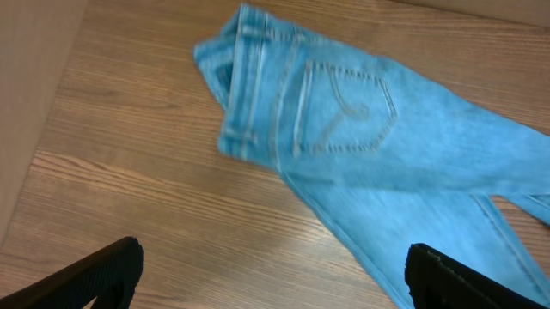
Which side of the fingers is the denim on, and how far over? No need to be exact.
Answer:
Right by 18cm
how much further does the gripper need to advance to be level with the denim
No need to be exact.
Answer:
31cm
